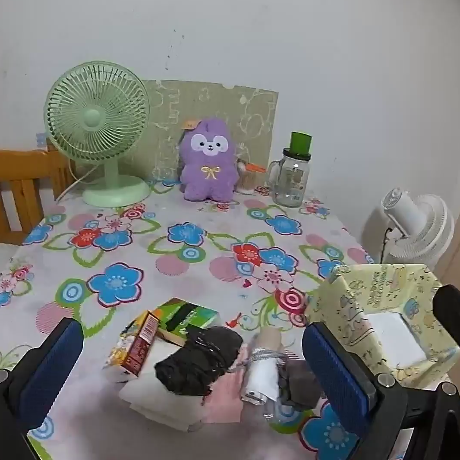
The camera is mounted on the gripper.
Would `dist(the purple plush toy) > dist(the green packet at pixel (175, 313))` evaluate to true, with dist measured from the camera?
yes
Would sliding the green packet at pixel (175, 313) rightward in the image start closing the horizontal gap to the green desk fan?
no
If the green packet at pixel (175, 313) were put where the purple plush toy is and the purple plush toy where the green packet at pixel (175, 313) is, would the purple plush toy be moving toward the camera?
yes
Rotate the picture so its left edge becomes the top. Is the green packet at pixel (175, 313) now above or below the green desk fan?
below
